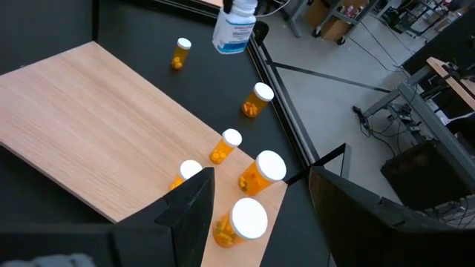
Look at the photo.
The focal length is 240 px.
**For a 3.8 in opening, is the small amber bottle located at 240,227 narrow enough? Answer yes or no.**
yes

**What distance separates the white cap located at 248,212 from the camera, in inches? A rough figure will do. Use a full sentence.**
Looking through the camera, the white cap located at 248,212 is about 11 in away.

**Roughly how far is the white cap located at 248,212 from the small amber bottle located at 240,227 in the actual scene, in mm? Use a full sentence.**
The distance separating the white cap located at 248,212 and the small amber bottle located at 240,227 is roughly 20 mm.

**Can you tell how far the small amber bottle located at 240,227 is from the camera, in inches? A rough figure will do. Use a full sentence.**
The range from the camera to the small amber bottle located at 240,227 is 10 in.

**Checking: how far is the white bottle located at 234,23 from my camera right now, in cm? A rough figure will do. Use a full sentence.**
From the viewpoint of this photo, the white bottle located at 234,23 is 34 cm away.

